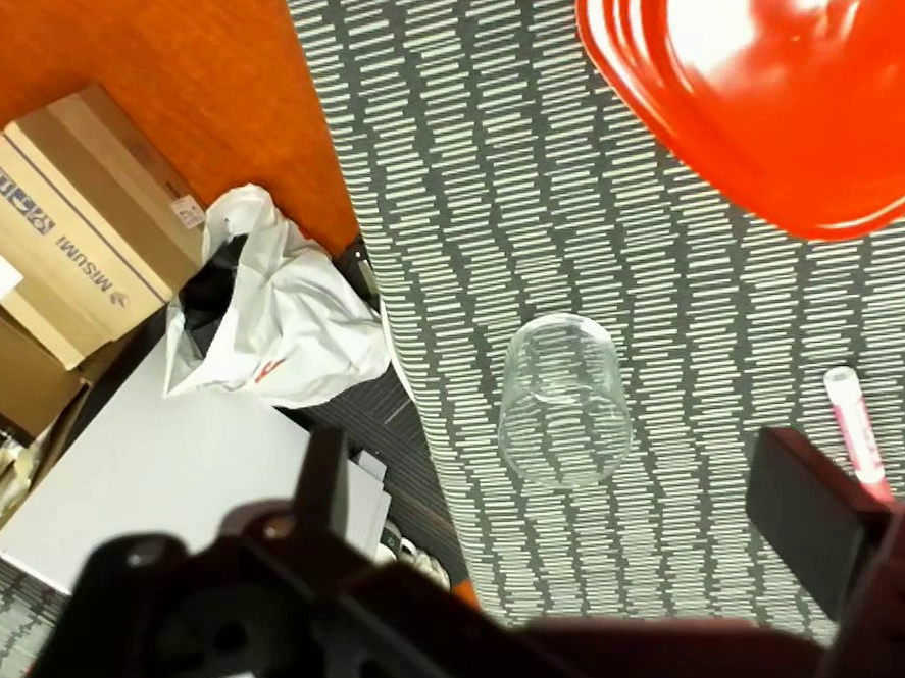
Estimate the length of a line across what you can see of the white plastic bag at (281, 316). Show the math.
Actual size: about 27.6 cm
Edges: (272, 404), (291, 223)
Size in pixels = sqrt((291 - 272)^2 + (404 - 223)^2) = 182 px
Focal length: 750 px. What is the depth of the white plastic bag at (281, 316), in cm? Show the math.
Depth = focal length * actual size / size in pixels = 750 * 27.6 / 182 = 113.7 cm
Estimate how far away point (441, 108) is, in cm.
44.4
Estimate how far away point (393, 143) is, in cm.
45.9
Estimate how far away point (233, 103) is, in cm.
103.2
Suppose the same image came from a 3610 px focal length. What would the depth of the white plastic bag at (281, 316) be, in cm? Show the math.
Depth = focal length * actual size / size in pixels = 3610 * 27.6 / 182 = 547.5 cm
